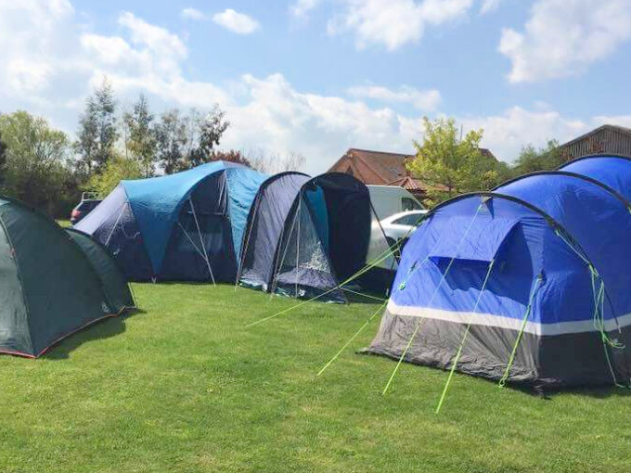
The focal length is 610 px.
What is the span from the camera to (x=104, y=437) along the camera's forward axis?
14.8 feet

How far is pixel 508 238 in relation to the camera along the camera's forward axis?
6.34 metres

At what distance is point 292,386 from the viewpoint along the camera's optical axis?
229 inches

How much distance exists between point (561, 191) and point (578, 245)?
86 cm

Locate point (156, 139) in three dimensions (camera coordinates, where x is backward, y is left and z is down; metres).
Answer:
(-36.94, 9.70, -5.91)

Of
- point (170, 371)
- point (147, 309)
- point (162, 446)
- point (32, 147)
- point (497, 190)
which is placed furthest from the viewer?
point (32, 147)

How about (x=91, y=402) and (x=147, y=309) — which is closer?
(x=91, y=402)

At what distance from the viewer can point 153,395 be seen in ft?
17.8

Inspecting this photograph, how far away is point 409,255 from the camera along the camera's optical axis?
719 centimetres

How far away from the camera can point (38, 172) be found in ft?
135

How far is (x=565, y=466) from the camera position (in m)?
4.24

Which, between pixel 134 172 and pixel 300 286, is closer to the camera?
pixel 300 286

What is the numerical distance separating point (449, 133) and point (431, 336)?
25195mm

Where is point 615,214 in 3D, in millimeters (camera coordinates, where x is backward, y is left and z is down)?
(-6805, -3344, -243)

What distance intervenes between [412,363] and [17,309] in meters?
4.40

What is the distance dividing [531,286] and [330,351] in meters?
2.41

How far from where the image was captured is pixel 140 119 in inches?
1498

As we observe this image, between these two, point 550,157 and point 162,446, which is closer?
point 162,446

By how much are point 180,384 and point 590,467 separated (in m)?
3.55

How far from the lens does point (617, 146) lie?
36983 mm

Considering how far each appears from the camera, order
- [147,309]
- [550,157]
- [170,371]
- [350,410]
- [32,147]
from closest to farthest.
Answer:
1. [350,410]
2. [170,371]
3. [147,309]
4. [550,157]
5. [32,147]

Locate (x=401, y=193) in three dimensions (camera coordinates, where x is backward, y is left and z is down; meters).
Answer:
(-21.84, -3.08, -1.55)

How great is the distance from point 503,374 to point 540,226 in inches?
61.4
